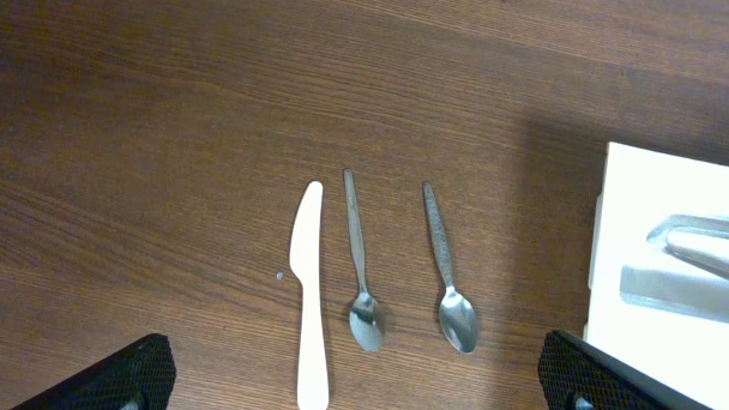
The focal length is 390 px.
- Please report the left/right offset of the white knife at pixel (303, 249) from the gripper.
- left by 0.043 metres
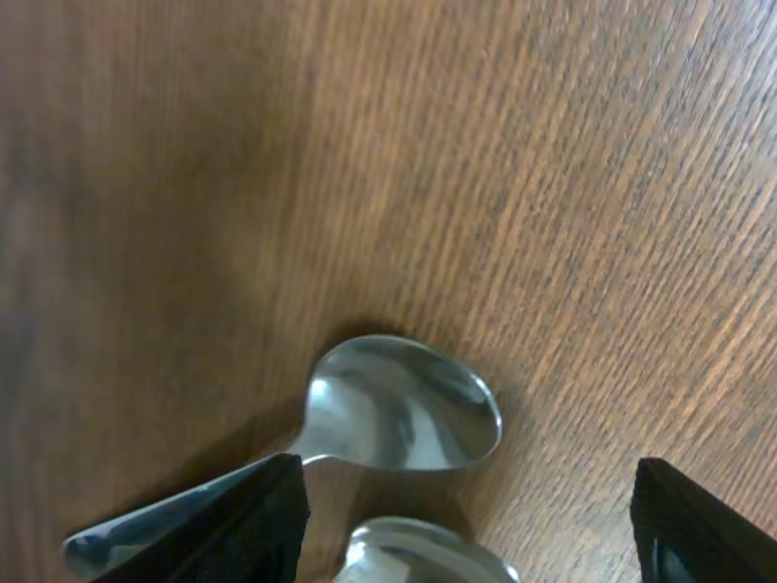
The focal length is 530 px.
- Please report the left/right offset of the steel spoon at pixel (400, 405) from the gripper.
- left by 0.017 metres
